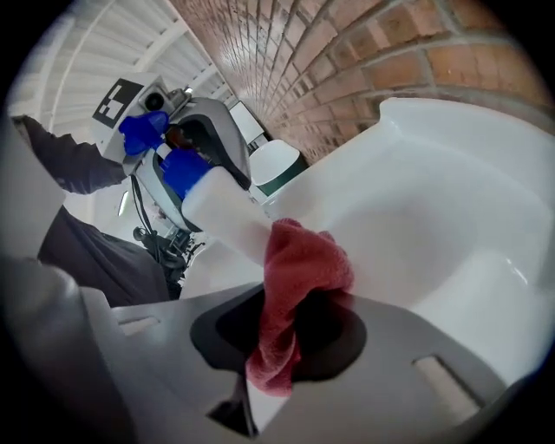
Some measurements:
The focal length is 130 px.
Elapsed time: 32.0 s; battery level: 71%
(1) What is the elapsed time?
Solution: The elapsed time is 32.0 s.
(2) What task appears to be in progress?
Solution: The white basin appears to be being cleaned with a spray bottle and a cloth.
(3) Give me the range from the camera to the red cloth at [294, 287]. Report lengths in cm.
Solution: Seen from the camera, the red cloth at [294, 287] lies at a depth of 7.0 cm.
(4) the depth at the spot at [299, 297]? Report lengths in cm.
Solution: The camera sees the spot at [299, 297] at a depth of 7.0 cm.
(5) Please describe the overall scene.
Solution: A gripper in the foreground holds a red cloth over a glossy white basin beside a brick wall. Opposite it, a second gripper with a camera and a black-and-white marker holds a white bottle with a blue top. A person's dark-clothed arm and body are visible on the left, beneath a white, ridged ceiling.
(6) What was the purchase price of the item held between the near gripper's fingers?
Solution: The photo cannot show that.
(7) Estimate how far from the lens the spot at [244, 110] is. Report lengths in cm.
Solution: The spot at [244, 110] is at a depth of 233.3 cm.
